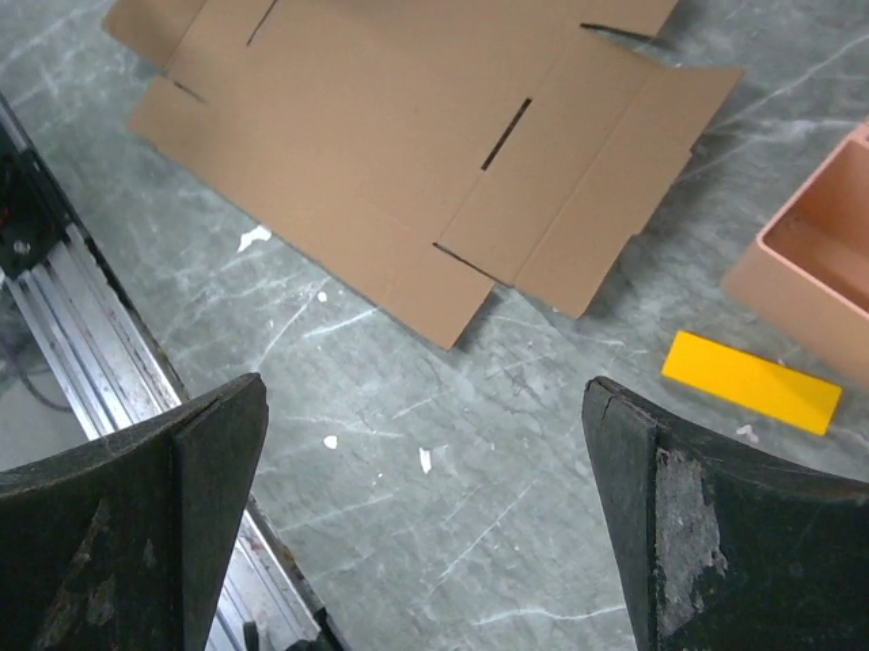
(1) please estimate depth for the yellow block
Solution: 11.3in
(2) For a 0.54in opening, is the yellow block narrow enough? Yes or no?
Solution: no
